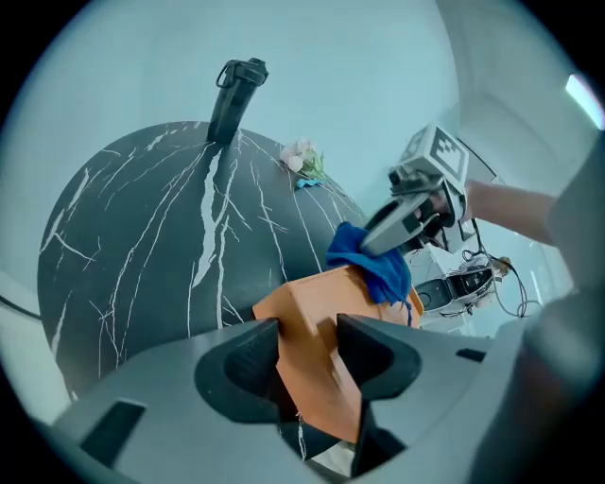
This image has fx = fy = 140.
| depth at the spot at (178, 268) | 0.12 metres. |
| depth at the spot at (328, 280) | 0.12 metres. |
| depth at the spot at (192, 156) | 0.21 metres. |
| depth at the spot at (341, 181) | 1.53 metres. |
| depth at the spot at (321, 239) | 0.29 metres. |
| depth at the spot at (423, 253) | 1.68 metres. |
